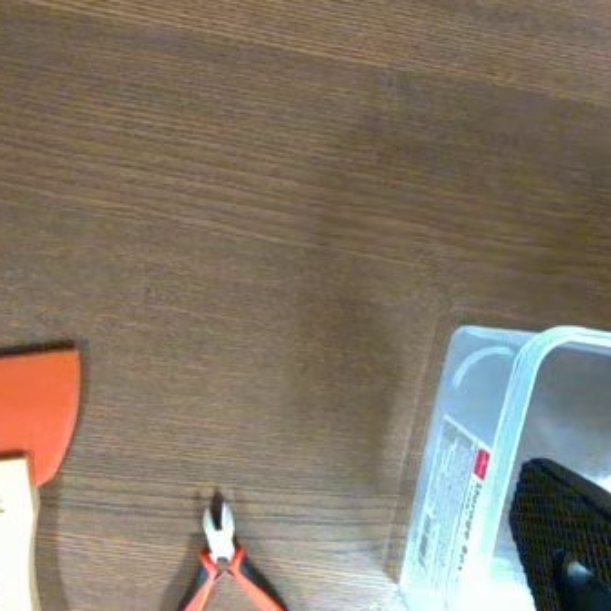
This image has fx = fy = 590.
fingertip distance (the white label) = 22 centimeters
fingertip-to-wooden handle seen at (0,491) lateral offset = 12 centimeters to the left
